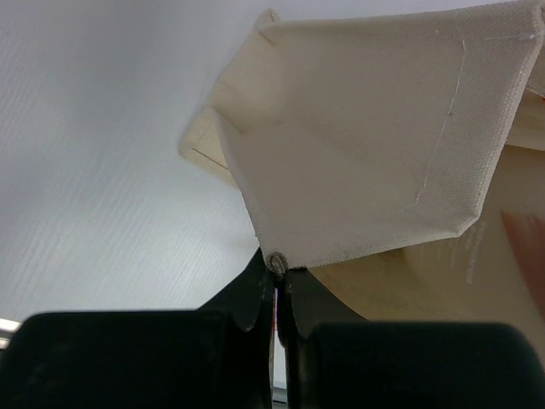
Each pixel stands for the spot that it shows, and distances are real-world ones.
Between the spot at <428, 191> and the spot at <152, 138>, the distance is 232 millimeters.
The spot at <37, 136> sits 259 millimeters from the camera.
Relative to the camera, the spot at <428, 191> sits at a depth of 131 millimeters.
